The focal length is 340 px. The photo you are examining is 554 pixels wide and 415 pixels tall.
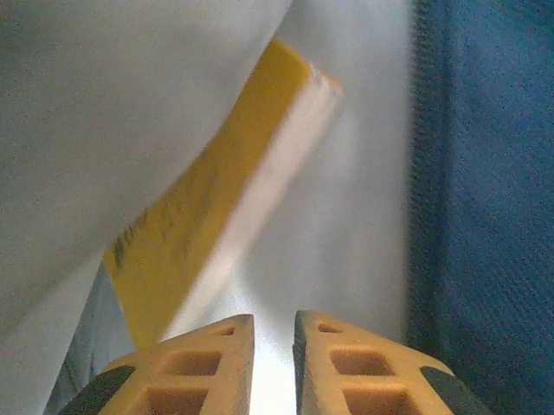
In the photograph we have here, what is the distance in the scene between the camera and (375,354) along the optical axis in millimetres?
70

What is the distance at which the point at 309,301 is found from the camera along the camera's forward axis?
5.35 inches

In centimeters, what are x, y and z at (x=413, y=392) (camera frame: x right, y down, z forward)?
(2.3, 3.1, 5.6)

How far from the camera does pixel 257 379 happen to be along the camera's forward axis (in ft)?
0.501

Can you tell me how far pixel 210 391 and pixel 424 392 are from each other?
36 millimetres

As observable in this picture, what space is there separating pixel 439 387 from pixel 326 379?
0.019 meters

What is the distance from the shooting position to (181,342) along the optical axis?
73 mm

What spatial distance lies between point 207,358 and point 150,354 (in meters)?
0.011

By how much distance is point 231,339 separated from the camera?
0.074 m

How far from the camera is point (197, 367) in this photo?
0.072 metres

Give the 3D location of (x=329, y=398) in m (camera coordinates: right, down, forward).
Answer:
(0.009, 0.031, 0.055)

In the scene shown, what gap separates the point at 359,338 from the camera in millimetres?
74

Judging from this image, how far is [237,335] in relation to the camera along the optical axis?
3.01 inches

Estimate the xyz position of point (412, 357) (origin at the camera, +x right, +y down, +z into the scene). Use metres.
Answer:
(0.027, 0.030, 0.067)

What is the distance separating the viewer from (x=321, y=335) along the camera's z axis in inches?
2.98

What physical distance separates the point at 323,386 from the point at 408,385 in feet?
0.048
